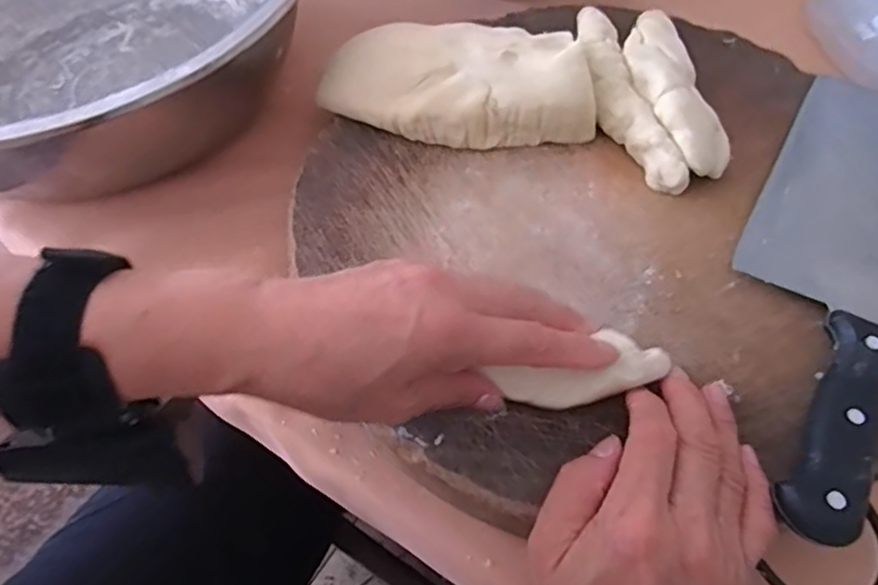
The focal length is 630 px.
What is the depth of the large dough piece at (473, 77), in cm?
37.9
